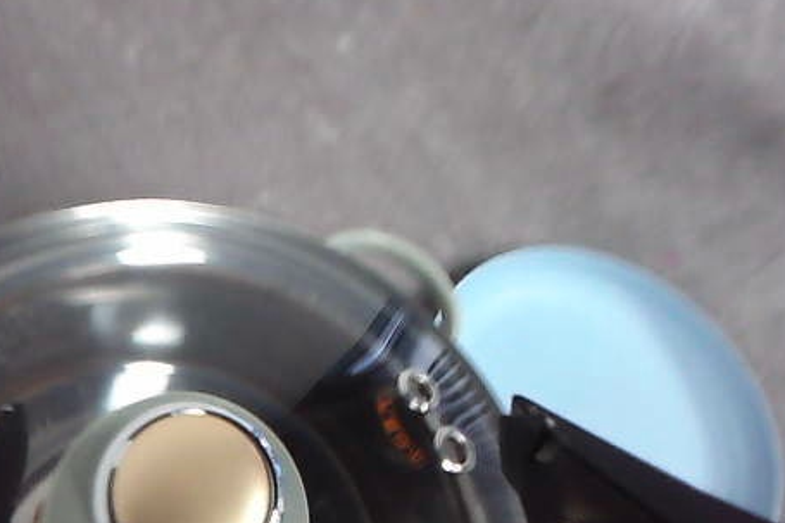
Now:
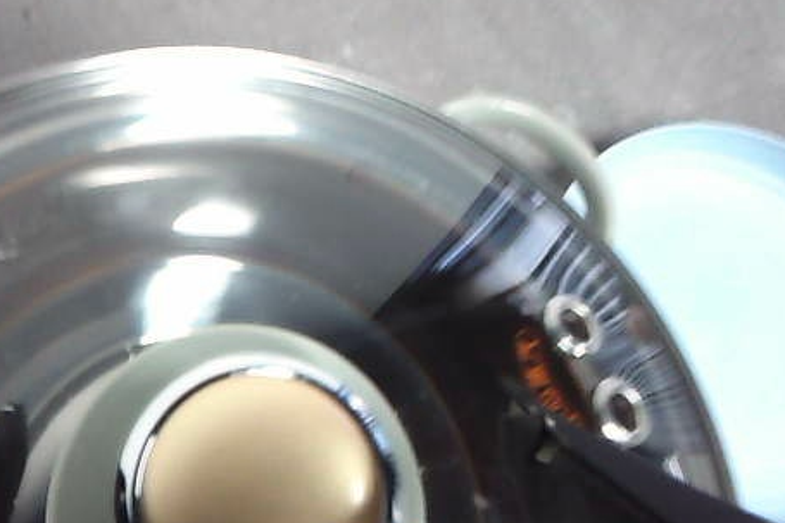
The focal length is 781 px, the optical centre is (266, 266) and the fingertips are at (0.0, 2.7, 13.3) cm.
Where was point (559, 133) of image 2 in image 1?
[416, 257]
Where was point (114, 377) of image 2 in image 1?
[87, 431]
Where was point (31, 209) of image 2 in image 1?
[15, 324]
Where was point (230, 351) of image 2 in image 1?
[171, 401]
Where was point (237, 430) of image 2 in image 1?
[175, 449]
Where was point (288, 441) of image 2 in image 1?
[209, 456]
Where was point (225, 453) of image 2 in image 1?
[166, 464]
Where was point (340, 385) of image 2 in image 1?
[253, 429]
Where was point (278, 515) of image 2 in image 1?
[201, 502]
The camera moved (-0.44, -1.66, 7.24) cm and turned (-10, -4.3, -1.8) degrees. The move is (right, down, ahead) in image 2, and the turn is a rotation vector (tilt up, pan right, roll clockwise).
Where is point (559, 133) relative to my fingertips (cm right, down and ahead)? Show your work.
Match in image 1: (416, 257)
Lens distortion: small
Corrected for the turn = (416, 257) rotated by (10, 4.3, 1.8) degrees = (483, 123)
Shift in x = 483 − 559 = -76 px
Pixels from centre = 483 − 266 = 217 px
Depth = (focal length × move right − pixels from centre × move ahead) ÷ shift = (781 × (-0.44) − 217 × 7.24) ÷ (-76) = (-343.64 − 1571.08) ÷ (-76) = -1914.72 ÷ (-76) = 25.2 cm
Right of the camera = (x − centre x) × depth ÷ focal length = (559 − 266) × 25.2 ÷ 781 = 9.5 cm
Down from the camera = (y − centre y) × depth ÷ focal length = (133 − 266) × 25.2 ÷ 781 = -4.3 cm
From the fingertips = (right, down, depth) − fingertips = (9.5, -4.3, 25.2) − (0.0, 2.7, 13.3) = (9.5, -7.0, 11.9) cm
Would the fingertips close on that exact spot? no
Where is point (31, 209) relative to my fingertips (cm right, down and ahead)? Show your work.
Match in image 1: (15, 324)
Lens distortion: small
Corrected for the turn = (15, 324) rotated by (10, 4.3, 1.8) degrees = (78, 181)
Shift in x = 78 − 31 = 47 px
Pixels from centre = 78 − 266 = -188 px
Depth = (focal length × move right − pixels from centre × move ahead) ÷ shift = (781 × (-0.44) − (-188) × 7.24) ÷ 47 = (-343.64 − (-1361.12)) ÷ 47 = 1017.48 ÷ 47 = 21.6 cm
Right of the camera = (x − centre x) × depth ÷ focal length = (31 − 266) × 21.6 ÷ 781 = -6.5 cm
Down from the camera = (y − centre y) × depth ÷ focal length = (209 − 266) × 21.6 ÷ 781 = -1.6 cm
From the fingertips = (right, down, depth) − fingertips = (-6.5, -1.6, 21.6) − (0.0, 2.7, 13.3) = (-6.5, -4.3, 8.3) cm
Would the fingertips close on that exact spot? no
